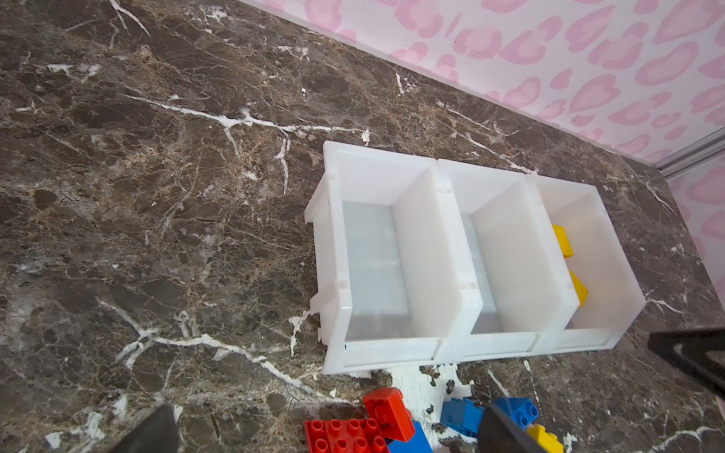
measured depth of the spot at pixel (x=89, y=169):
25 cm
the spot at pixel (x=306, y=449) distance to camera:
24 cm
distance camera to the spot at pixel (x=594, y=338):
38 cm
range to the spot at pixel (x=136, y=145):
28 cm
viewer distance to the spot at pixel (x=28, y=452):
17 cm
